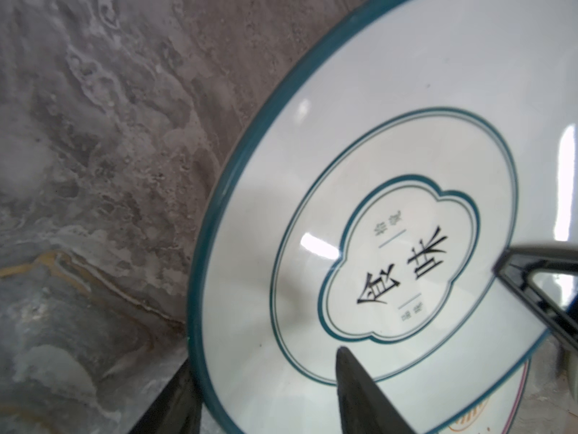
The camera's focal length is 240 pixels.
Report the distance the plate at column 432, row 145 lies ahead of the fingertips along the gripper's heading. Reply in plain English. The fingertips would draw even with the plate at column 432, row 145 after a forward move of 1.5 inches.
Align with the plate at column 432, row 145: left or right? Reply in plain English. To reach the plate at column 432, row 145, the hand has to go right.
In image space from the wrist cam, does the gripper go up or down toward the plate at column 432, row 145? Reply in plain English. For pointing at the plate at column 432, row 145, the required shift in the wrist image is up.
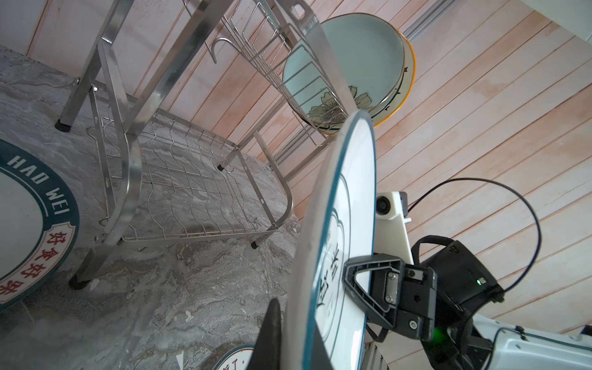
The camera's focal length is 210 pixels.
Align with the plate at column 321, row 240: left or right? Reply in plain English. To reach the plate at column 321, row 240, the hand has to go right.
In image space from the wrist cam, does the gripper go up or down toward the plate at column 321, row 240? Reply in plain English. For pointing at the plate at column 321, row 240, the required shift in the wrist image is up.
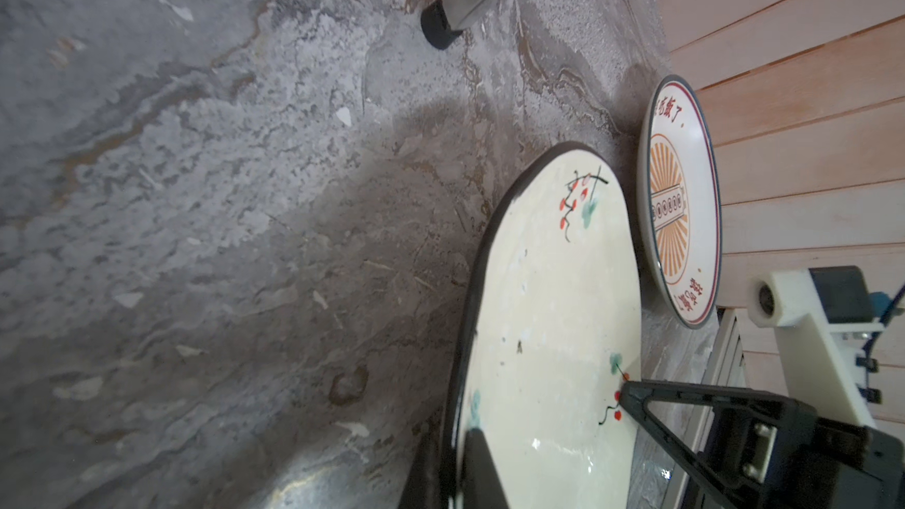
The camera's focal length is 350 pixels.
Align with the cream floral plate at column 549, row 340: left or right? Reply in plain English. To reach the cream floral plate at column 549, row 340, the hand has to go right.
